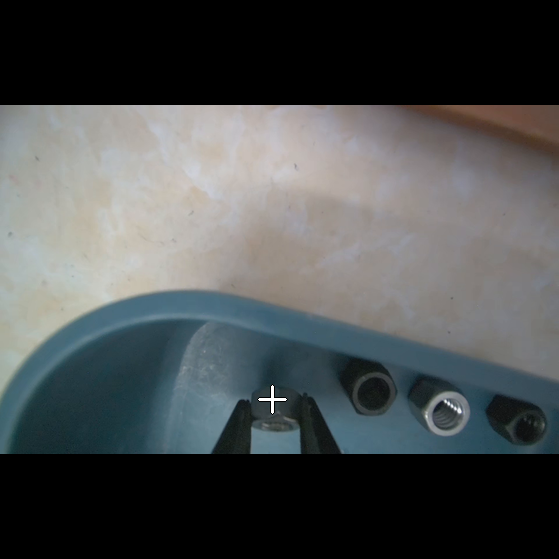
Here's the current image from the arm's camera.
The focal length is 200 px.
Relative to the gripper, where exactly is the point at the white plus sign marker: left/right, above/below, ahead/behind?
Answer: Left: 0.2 cm, up: 0.6 cm, back: 0.3 cm.
